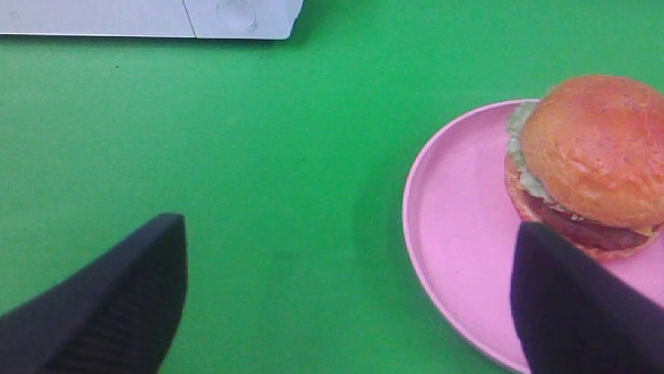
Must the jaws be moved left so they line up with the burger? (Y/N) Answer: N
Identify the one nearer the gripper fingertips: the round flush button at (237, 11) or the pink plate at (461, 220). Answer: Closest is the pink plate.
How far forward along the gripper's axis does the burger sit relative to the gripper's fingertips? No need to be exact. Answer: 7 inches ahead.
